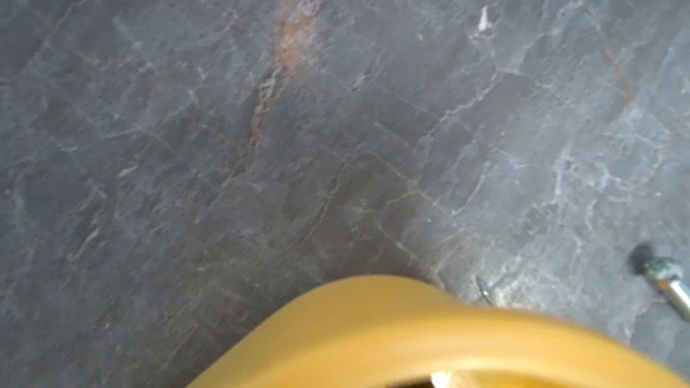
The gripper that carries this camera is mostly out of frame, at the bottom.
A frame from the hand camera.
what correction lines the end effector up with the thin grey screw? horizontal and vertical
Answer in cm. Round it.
9 centimeters right, 1 centimeter up
